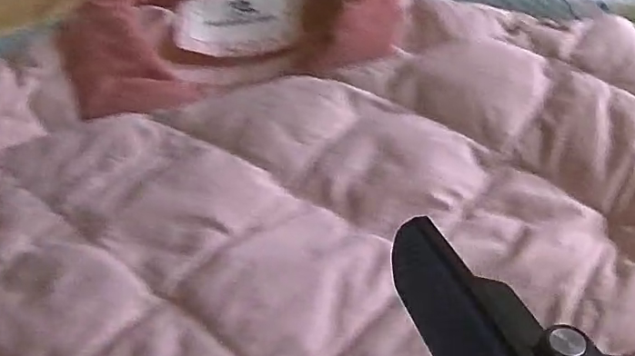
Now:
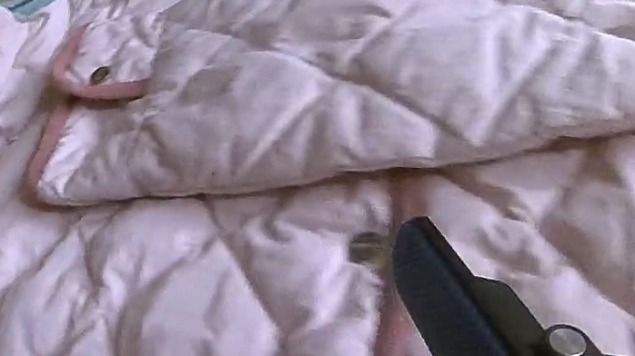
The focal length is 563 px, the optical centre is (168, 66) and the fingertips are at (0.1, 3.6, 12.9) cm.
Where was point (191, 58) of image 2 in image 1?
[18, 233]
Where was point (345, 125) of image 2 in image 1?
out of view
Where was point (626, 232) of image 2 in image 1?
out of view
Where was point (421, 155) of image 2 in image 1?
out of view
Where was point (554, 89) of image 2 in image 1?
[389, 350]
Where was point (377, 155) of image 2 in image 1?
out of view
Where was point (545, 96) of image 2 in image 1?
out of view
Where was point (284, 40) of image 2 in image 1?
[113, 238]
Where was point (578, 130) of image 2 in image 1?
out of view
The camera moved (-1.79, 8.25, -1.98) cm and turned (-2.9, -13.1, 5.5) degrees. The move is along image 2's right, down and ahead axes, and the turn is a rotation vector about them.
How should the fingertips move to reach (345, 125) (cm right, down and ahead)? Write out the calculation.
In image 1: out of view, so can't triangulate
Depth ≈ 23.1 cm
Right of the camera ≈ 7.5 cm
Down from the camera ≈ 2.5 cm
Offset = (right, down, depth) - fingertips = (7.5, 2.5, 23.1) - (0.1, 3.6, 12.9) = (7.4, -1.1, 10.2) cm
If I closed now, would that point be between the fingertips? no
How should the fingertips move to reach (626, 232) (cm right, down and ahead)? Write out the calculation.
In image 1: out of view, so can't triangulate
Depth ≈ 14.7 cm
Right of the camera ≈ 16.7 cm
Down from the camera ≈ 6.1 cm
Offset = (right, down, depth) - fingertips = (16.7, 6.1, 14.7) - (0.1, 3.6, 12.9) = (16.6, 2.5, 1.8) cm
If I closed now, would that point be between the fingertips? no
